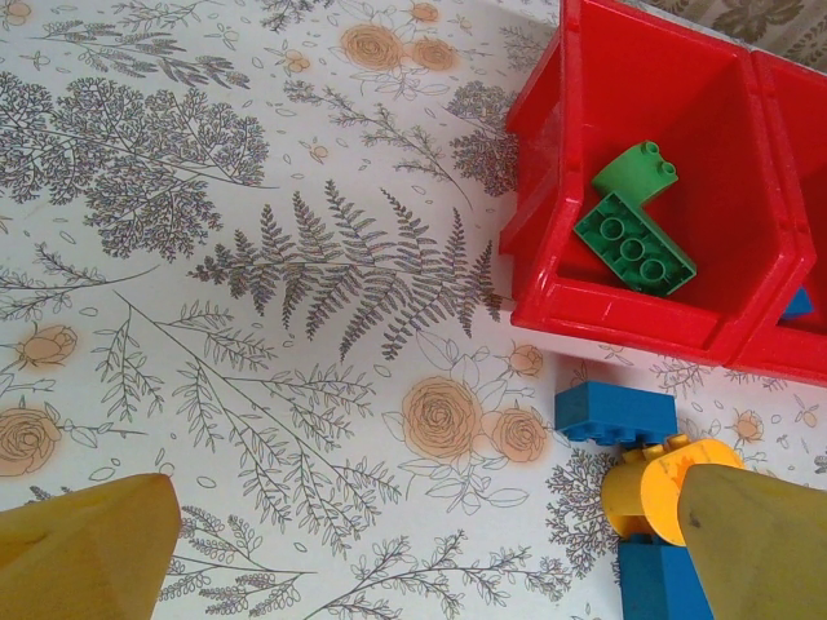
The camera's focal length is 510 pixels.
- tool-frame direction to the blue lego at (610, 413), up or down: down
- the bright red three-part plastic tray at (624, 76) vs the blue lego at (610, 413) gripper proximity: blue lego
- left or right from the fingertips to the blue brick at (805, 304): right
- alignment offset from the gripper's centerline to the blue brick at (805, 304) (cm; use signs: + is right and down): [22.0, 4.9]
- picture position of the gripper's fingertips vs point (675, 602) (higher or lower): higher
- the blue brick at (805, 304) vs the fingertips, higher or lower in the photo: higher
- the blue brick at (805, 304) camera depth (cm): 28.6
